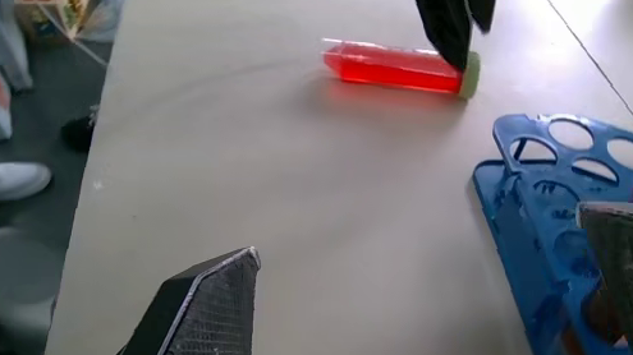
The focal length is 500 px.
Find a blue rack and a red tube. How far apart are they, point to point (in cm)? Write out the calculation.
Blue rack: at (531, 193), depth ≈ 27.0 cm
Red tube: at (363, 63), depth ≈ 35.4 cm
Difference in the image plane ≈ 13.4 cm
Depth difference = 35.4 - 27.0 = 8.4 cm
Distance = sqrt(difference in the image plane^2 + depth difference^2) = sqrt(13.4^2 + 8.4^2) = 15.8 cm
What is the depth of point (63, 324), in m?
0.232
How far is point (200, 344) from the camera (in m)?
0.073
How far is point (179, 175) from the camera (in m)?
0.292
